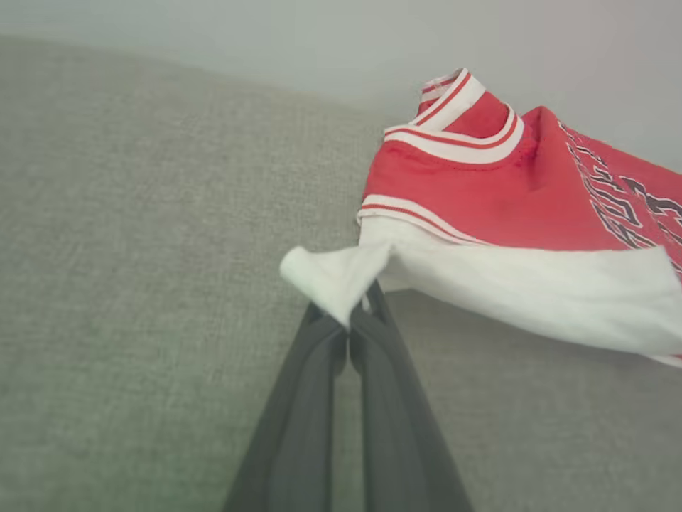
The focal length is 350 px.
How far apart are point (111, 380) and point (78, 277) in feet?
0.152

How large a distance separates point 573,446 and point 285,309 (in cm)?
13.0

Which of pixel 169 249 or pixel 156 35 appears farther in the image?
pixel 156 35

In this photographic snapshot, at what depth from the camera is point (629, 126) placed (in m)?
0.408

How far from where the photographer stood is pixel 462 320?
0.508ft

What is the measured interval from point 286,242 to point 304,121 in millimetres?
116

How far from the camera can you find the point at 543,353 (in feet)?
0.521

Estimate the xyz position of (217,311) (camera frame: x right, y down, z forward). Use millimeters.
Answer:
(-48, 22, 141)

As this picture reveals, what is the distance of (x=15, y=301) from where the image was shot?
0.130m

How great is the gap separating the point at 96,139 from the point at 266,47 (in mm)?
279

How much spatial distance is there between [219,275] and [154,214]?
46 mm

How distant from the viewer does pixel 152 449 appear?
11.0 cm

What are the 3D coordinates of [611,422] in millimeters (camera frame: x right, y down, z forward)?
(119, 74, 144)

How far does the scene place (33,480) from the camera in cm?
10.0

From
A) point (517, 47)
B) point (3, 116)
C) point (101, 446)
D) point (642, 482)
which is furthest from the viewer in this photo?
point (517, 47)

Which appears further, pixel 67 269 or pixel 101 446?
pixel 67 269

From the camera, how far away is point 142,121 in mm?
207

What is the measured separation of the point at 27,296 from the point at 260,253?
8.7 centimetres

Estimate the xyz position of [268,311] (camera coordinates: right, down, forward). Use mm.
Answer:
(-29, 22, 146)

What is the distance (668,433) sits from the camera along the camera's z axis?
146 millimetres

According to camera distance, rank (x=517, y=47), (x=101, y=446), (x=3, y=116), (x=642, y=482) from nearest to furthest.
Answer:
(x=101, y=446)
(x=642, y=482)
(x=3, y=116)
(x=517, y=47)

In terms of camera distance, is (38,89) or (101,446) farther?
(38,89)

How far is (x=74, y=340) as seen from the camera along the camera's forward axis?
125mm
